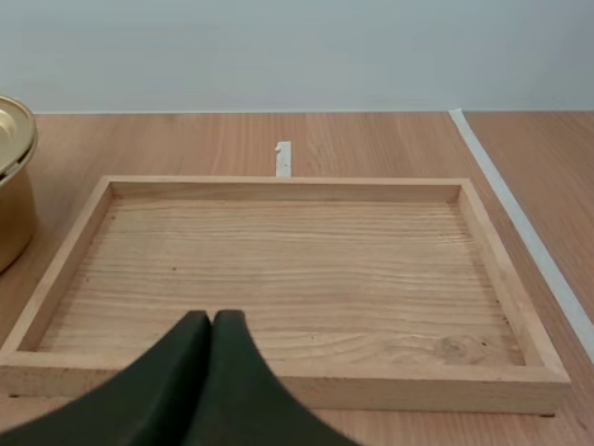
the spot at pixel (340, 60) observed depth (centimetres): 44.3
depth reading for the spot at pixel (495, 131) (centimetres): 44.5
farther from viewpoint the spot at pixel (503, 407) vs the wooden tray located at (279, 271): wooden tray located at (279, 271)
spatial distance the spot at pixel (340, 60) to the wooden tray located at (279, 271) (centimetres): 23.6
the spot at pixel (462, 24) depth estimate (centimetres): 42.3
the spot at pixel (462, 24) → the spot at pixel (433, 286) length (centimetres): 25.6
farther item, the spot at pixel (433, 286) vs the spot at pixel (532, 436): spot at pixel (433, 286)
